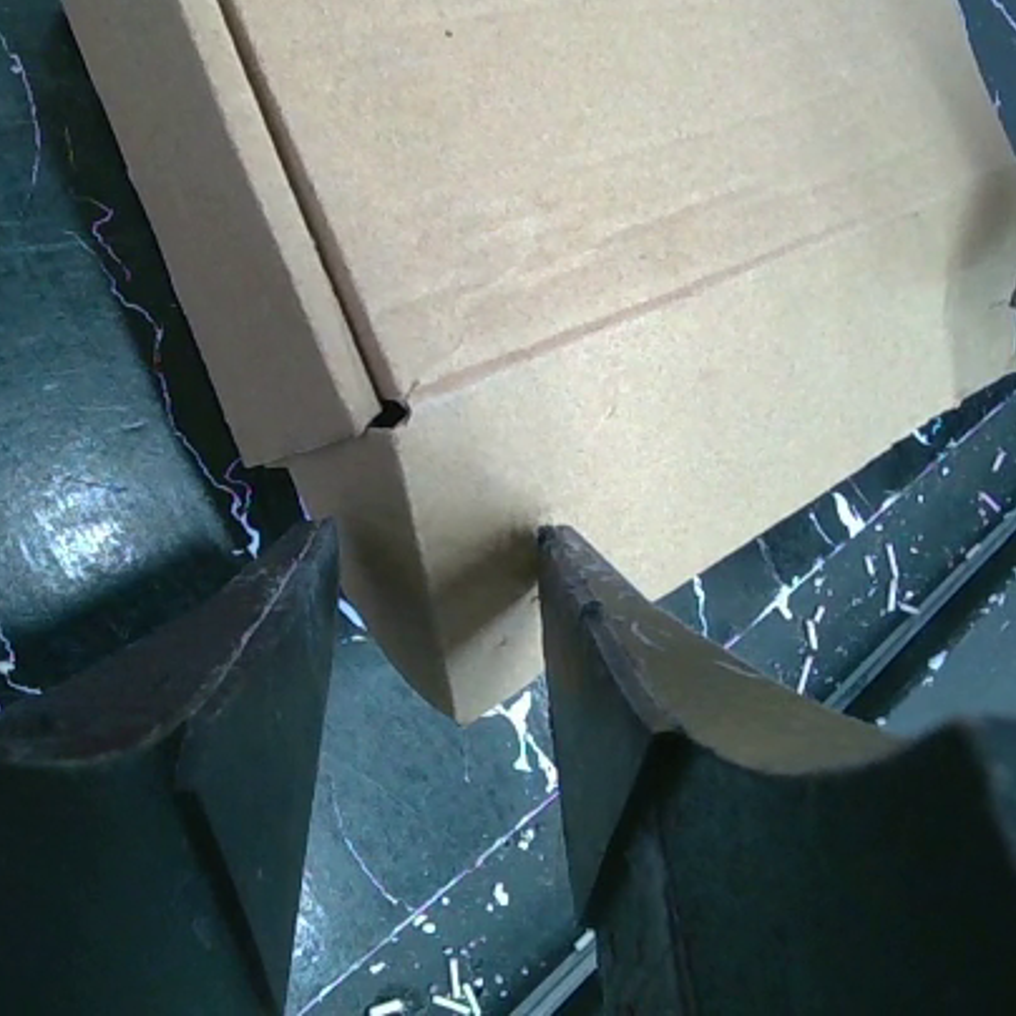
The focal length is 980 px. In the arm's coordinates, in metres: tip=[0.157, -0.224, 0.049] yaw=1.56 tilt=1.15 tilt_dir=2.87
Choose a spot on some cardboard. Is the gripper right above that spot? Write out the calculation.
Cardboard: pixel (562, 137)
Spot straight below the gripper: (433, 548)
Error right in the picture ≈ 0.014 m
Error up in the picture ≈ 0.065 m
Picture right, in the arm's axes = (cos(yaw), sin(yaw)) = (cos(1.56), sin(1.56)) = (0.011, 1.000)
Picture up, in the arm's axes = (-sin(yaw), cos(yaw)) = (-1.000, 0.011)
Move = error right · picture right + error up · picture up = 0.014 · (0.011, 1.000) + 0.065 · (-1.000, 0.011) = (-0.065, 0.015) m
Goal = tip + move = (0.157, -0.224) + (-0.065, 0.015) = (0.092, -0.209) m
Length of the move = √((-0.065)² + 0.015²) = 0.067 m
Lined up (within 0.02 m)? 0.067 ≥ 0.02, so no
